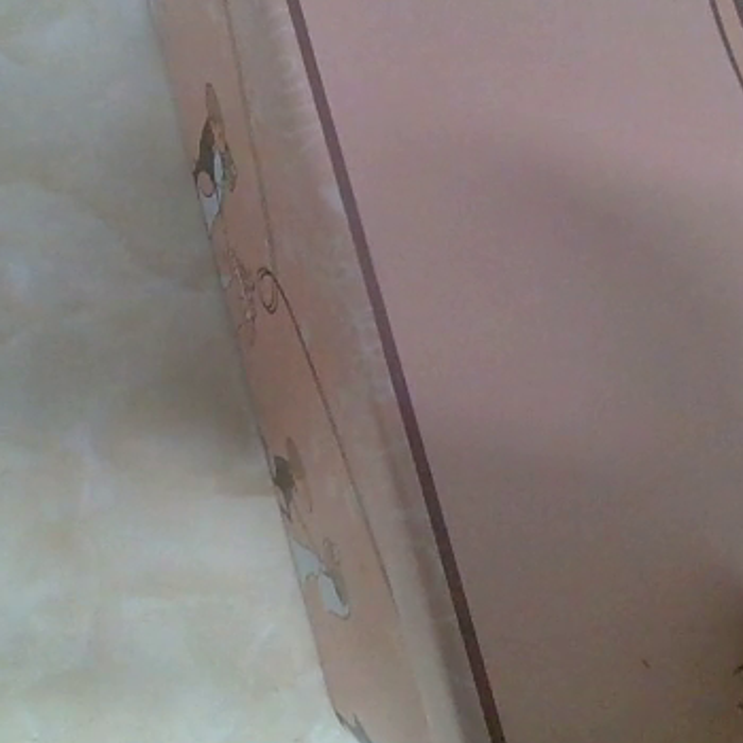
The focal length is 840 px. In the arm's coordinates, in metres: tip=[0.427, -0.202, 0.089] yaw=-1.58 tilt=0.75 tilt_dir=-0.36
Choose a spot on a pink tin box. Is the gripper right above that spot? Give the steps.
Pink tin box: at (625, 306)
Where the gripper would land: (341, 594)
Offset right in the picture ≈ 0.028 m
Offset up in the picture ≈ 0.031 m
Picture right, in the arm's axes = (cos(yaw), sin(yaw)) = (cos(-1.58), sin(-1.58)) = (-0.009, -1.000)
Picture up, in the arm's axes = (-sin(yaw), cos(yaw)) = (1.000, -0.009)
Move = offset right × picture right + offset up × picture up = 0.028 × (-0.009, -1.000) + 0.031 × (1.000, -0.009) = (0.031, -0.028) m
Goal = tip + move = (0.427, -0.202) + (0.031, -0.028) = (0.458, -0.230) m
Distance to move = √(0.031² + (-0.028)²) = 0.042 m
Lined up (within 0.02 m)? 0.042 ≥ 0.02, so no
